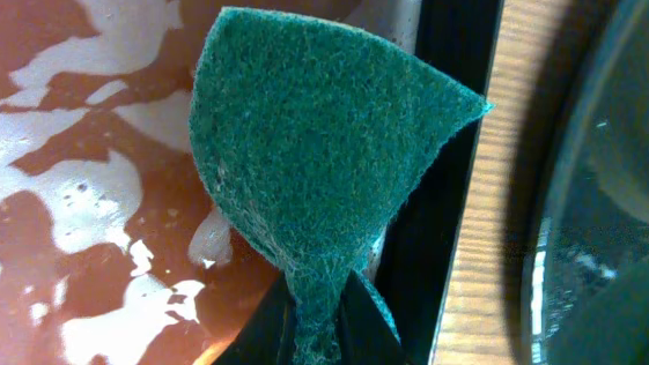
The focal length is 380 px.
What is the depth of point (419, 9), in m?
0.122
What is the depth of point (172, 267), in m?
0.119
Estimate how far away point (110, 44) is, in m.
0.105
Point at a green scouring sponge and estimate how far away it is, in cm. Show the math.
Pixel: (327, 116)
Opposite edges: (191, 110), (384, 227)
Size in the image = sqrt((384 - 191)^2 + (227 - 110)^2) = 226 px
Actual size: about 5.2 cm
Distance from the camera = focal length * actual size / size in the image = 380 * 5.2 / 226 = 8.7 cm
